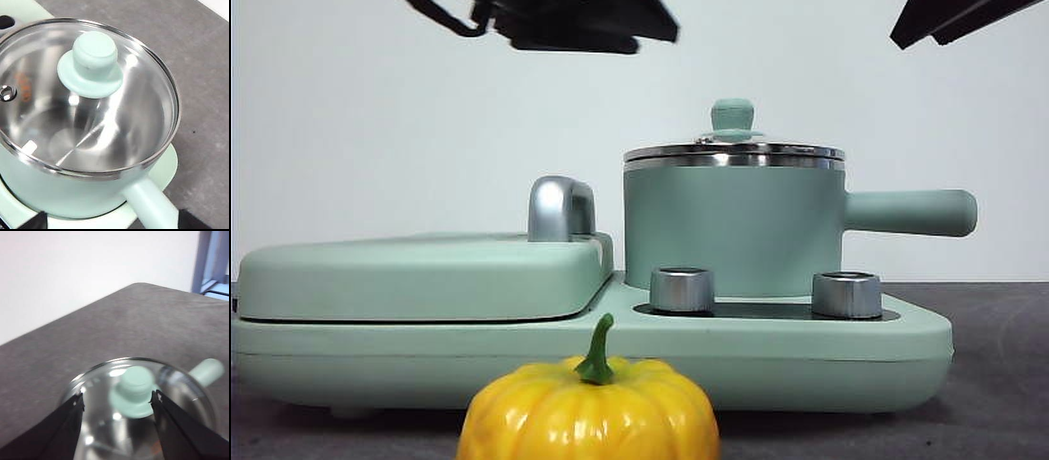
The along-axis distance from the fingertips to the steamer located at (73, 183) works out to 8.2cm.
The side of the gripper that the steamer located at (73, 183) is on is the left.
